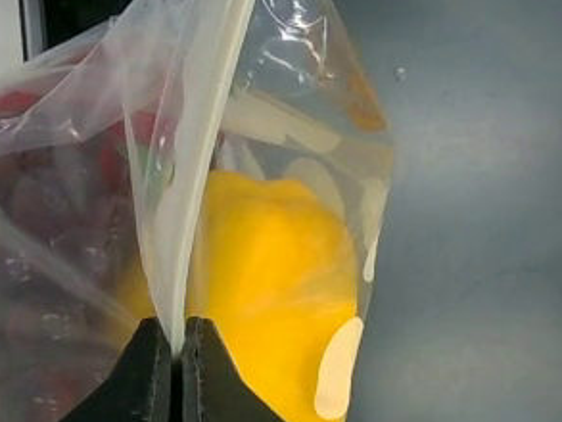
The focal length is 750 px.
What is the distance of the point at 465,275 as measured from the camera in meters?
0.563

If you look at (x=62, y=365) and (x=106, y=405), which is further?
(x=62, y=365)

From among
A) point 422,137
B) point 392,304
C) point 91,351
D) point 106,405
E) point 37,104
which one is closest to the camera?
point 106,405

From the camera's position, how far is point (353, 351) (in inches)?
8.00

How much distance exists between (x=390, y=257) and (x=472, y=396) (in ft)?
0.375

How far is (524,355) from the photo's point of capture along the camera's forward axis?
22.56 inches

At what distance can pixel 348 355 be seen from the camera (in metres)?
0.200

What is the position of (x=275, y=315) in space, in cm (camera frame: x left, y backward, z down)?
(0.2, -18.6, 2.6)

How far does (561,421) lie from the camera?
57.6 cm

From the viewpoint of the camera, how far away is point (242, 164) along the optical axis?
192mm

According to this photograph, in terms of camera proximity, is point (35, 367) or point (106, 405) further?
point (35, 367)

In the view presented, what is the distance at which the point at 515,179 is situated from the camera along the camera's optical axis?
1.974ft

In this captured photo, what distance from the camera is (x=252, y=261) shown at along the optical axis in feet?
0.605

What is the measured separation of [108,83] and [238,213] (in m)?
0.047

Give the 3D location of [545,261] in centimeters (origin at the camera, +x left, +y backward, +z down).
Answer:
(-19.8, -59.9, 3.9)

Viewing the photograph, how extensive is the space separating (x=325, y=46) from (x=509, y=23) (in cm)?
46.2

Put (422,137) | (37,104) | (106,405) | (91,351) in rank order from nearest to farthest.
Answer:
1. (106,405)
2. (91,351)
3. (37,104)
4. (422,137)

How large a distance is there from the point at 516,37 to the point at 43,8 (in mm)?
377

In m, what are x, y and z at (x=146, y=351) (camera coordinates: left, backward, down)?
(0.022, -0.122, 0.023)

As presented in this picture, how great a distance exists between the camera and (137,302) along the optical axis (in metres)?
0.167

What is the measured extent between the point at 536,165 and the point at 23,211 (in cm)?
50.6

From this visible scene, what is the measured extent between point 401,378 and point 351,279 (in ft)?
1.114

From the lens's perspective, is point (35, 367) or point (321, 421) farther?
point (321, 421)
